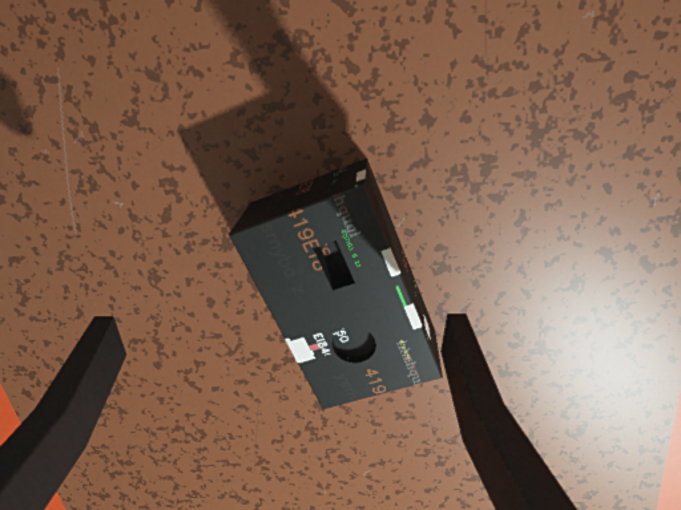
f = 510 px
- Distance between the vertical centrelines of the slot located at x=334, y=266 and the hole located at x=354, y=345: 2.9 cm
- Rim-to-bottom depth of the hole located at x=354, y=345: 0.4 cm
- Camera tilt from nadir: 26°
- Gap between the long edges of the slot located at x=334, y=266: 0.8 cm
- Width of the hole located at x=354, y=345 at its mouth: 1.4 cm
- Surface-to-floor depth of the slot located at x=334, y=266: 0.8 cm
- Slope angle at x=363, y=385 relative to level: 0°
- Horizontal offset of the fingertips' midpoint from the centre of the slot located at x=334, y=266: 1.5 cm
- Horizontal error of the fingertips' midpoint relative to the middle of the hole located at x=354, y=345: 2.7 cm
